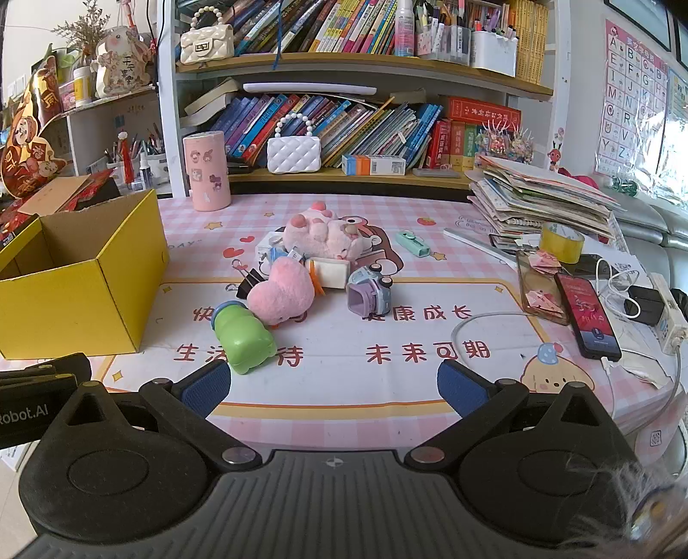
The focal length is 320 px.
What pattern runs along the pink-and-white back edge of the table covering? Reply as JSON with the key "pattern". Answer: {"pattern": "checked"}
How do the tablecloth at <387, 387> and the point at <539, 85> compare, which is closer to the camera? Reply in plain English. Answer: Looking at the tablecloth at <387, 387> and the point at <539, 85>, what sits nearer the lens is the tablecloth at <387, 387>.
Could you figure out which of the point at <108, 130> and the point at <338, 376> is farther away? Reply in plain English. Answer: Of the point at <108, 130> and the point at <338, 376>, the one sitting further away is the point at <108, 130>.
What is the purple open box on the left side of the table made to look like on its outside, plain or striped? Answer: The box is yellow, not purple; its outside is plain
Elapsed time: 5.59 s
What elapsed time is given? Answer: 5.59 s
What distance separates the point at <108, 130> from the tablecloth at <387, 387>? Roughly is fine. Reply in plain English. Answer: The segment joining the point at <108, 130> and the tablecloth at <387, 387> has a length of 121 cm.
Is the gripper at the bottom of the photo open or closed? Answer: It is open
